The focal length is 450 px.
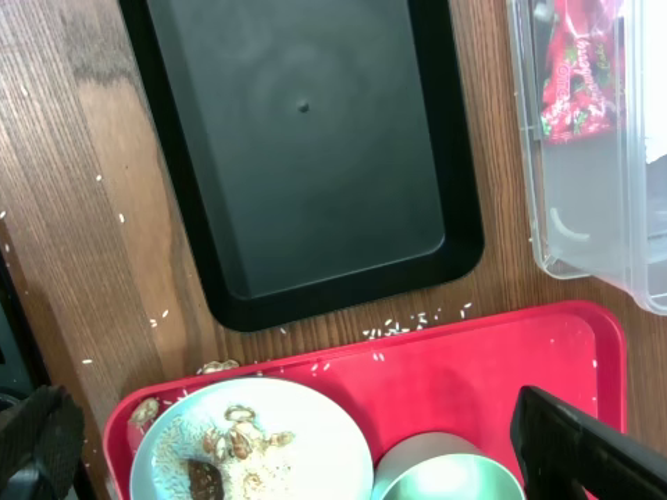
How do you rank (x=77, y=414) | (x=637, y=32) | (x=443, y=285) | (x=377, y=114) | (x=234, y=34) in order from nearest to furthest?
(x=77, y=414), (x=637, y=32), (x=234, y=34), (x=377, y=114), (x=443, y=285)

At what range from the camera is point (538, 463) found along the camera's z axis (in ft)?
0.291

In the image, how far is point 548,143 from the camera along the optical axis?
1.115 ft

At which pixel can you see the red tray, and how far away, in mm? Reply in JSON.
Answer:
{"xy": [478, 368], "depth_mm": 375}

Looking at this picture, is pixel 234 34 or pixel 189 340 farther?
pixel 189 340

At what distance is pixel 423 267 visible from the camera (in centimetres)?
34.5

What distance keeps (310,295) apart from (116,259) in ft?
0.469

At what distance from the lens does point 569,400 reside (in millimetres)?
394

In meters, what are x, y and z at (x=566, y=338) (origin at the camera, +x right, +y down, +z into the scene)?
(0.188, 0.072, 0.381)

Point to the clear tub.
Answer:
(630, 209)

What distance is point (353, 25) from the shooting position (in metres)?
0.305

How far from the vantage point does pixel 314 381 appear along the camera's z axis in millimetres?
353

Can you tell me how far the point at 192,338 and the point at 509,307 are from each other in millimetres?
249

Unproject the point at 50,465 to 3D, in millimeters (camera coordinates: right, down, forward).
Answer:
(-54, 41, 81)

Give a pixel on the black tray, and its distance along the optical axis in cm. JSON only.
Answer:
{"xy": [310, 153], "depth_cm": 31.8}

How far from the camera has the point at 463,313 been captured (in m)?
0.363

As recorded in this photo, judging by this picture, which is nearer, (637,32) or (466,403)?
(637,32)

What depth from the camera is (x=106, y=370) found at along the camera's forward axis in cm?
32.7

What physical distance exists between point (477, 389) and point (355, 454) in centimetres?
11.3
